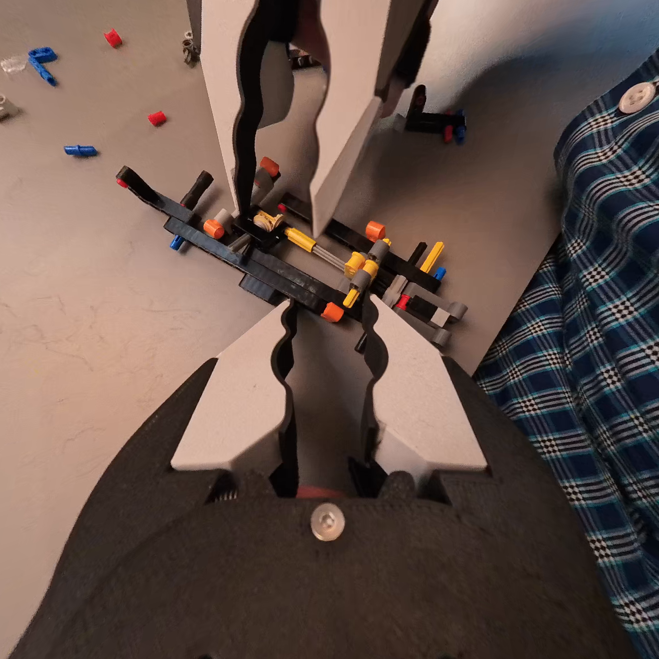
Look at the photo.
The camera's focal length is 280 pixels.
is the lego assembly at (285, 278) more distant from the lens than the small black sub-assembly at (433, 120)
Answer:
No.
